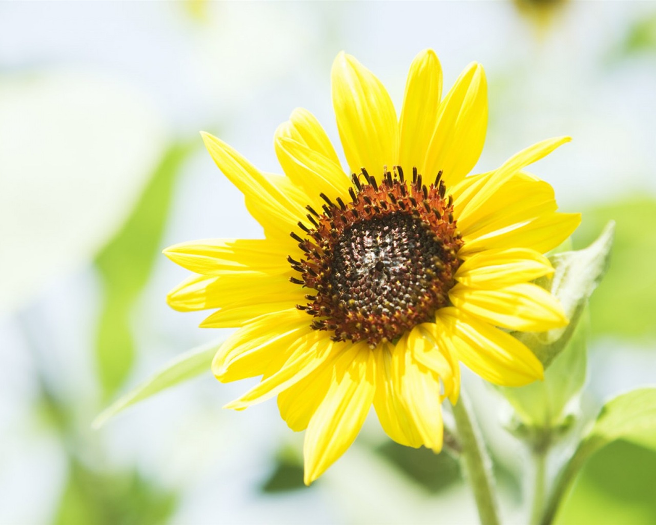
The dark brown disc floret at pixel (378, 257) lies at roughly 31cm from the camera.
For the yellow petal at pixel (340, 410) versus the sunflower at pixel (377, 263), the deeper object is the sunflower.
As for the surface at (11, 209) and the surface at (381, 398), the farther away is the surface at (11, 209).
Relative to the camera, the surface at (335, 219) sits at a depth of 31cm.
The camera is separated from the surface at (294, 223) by 30cm.
